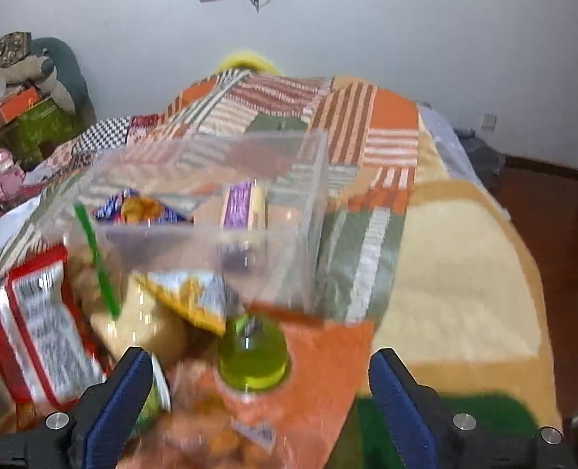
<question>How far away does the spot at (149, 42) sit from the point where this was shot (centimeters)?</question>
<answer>135.7</answer>
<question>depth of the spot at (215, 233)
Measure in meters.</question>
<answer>0.209</answer>
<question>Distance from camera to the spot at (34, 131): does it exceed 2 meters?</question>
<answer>no</answer>
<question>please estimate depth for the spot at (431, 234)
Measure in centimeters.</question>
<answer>27.3</answer>
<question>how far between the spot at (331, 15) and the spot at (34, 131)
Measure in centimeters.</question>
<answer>148.5</answer>
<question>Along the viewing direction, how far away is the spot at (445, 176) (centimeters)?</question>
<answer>51.5</answer>
